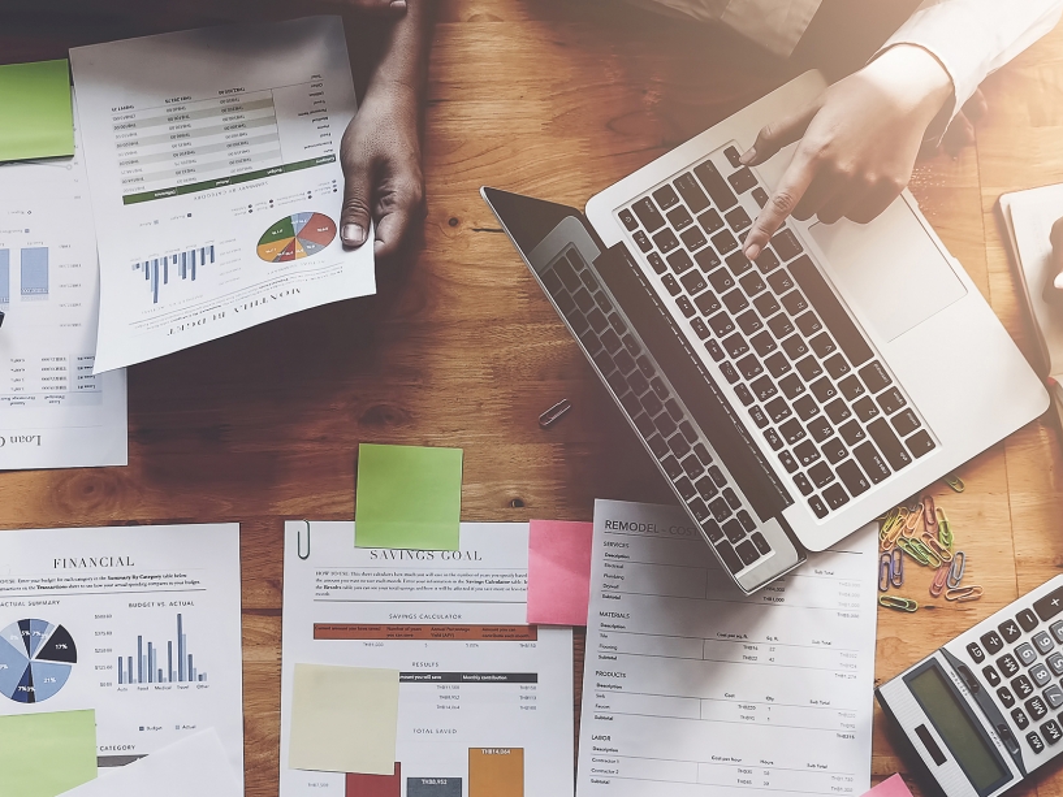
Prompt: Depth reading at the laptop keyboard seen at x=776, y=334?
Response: About 868 millimetres.

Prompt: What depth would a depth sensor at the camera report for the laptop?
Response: The camera is 866 millimetres from the laptop.

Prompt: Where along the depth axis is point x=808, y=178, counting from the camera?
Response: Estimated at 851 millimetres.

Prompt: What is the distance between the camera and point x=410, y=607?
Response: 895 millimetres.

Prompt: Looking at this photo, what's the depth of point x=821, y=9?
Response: Estimated at 901 millimetres.

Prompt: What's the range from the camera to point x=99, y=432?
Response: Somewhere near 896 millimetres.

